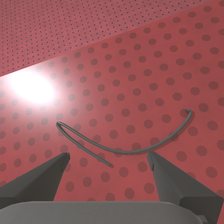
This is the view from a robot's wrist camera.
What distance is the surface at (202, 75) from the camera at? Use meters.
0.217 m
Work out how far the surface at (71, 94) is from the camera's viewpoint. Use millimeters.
252 mm
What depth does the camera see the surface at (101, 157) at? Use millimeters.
211 mm
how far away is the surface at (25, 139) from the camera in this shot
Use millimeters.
244 mm
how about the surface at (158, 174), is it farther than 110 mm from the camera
No
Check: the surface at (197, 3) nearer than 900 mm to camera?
No
